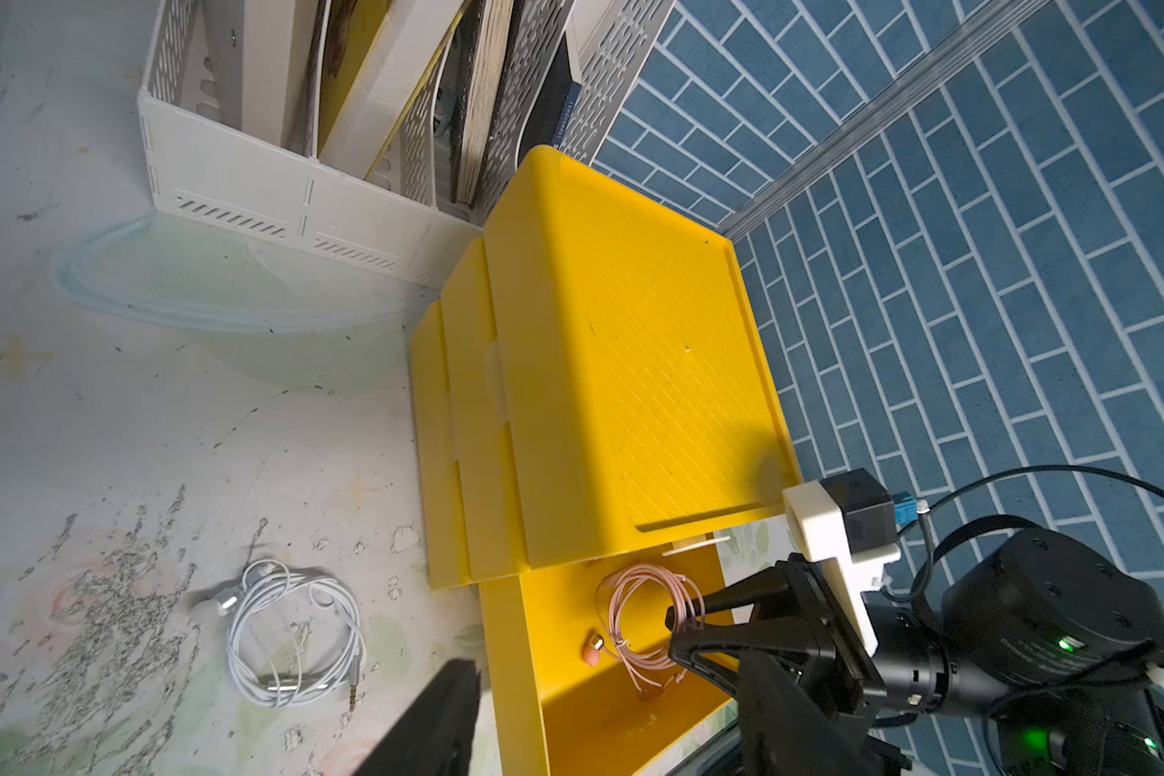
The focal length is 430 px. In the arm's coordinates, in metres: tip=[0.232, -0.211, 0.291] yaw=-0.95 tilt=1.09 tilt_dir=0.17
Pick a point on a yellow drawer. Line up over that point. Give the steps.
Yellow drawer: at (517, 670)
Where the gripper would land: (332, 649)
Offset right in the picture ≈ 0.074 m
Offset up in the picture ≈ -0.010 m
Picture right, in the arm's axes = (cos(yaw), sin(yaw)) = (cos(-0.95), sin(-0.95)) = (0.582, -0.813)
Picture up, in the arm's axes = (-sin(yaw), cos(yaw)) = (0.813, 0.582)
Move = offset right * picture right + offset up * picture up = 0.074 * (0.582, -0.813) + (-0.010) * (0.813, 0.582) = (0.035, -0.066) m
New position = tip + move = (0.232, -0.211) + (0.035, -0.066) = (0.267, -0.277) m
Distance to move = sqrt(0.035^2 + (-0.066)^2) = 0.075 m
Already lined up (within 0.02 m)? 0.075 >= 0.02, so no
